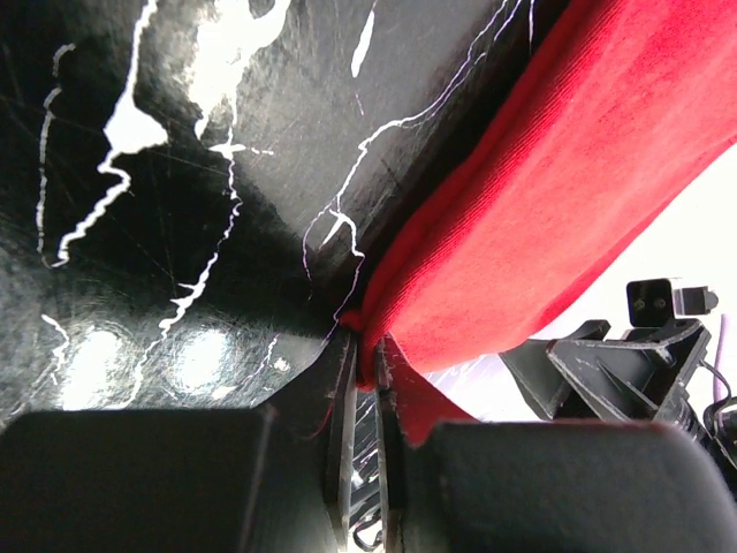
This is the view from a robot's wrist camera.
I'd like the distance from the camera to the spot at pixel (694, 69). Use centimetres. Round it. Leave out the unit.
14
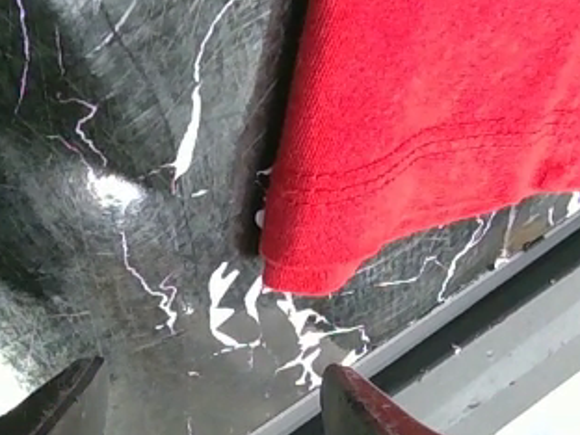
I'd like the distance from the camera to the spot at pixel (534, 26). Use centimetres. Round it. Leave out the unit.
18
